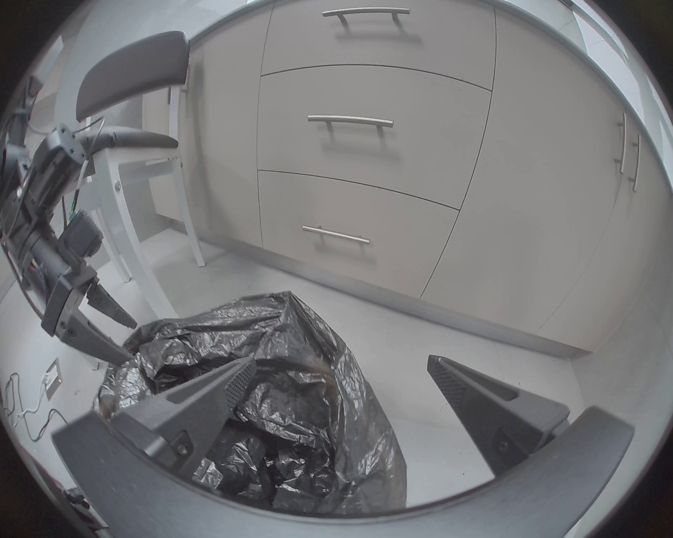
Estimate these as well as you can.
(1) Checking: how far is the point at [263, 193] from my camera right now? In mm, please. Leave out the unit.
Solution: 423
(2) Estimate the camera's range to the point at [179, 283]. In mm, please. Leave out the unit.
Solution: 500
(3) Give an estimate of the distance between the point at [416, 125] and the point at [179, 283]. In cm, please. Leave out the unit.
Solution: 78.0
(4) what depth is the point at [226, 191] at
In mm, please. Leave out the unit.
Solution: 461
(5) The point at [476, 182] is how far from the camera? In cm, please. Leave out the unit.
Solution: 25.3
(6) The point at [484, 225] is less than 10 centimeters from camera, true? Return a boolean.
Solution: False
